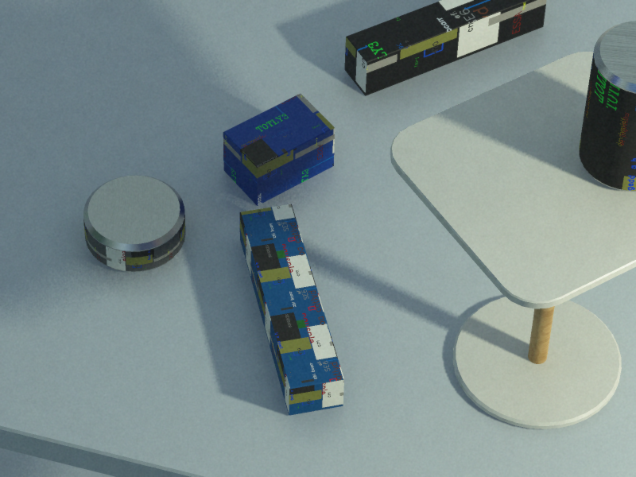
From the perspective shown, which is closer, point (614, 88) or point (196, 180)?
point (614, 88)

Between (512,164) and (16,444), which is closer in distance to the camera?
(512,164)

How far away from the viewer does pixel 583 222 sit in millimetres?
1719

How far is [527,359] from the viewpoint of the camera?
1.919 meters

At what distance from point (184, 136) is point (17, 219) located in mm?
170

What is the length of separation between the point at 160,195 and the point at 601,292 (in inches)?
14.89

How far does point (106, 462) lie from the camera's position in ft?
6.130

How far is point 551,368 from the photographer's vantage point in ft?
6.280

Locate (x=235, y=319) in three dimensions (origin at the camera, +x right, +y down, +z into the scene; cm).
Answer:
(-6.8, 6.7, 195.2)

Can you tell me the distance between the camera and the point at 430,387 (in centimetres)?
190.9

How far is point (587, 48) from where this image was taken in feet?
7.112

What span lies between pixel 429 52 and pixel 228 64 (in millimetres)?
183

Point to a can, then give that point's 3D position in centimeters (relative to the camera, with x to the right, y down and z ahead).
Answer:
[134,223], at (-15.3, -1.2, 197.1)

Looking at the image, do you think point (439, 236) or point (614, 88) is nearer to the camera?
point (614, 88)

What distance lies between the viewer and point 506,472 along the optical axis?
185.6 centimetres

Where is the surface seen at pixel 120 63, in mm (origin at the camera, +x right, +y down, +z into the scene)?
(-179, -158, 2143)

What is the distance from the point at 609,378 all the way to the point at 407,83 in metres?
0.372

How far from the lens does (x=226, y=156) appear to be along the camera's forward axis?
2.039 meters
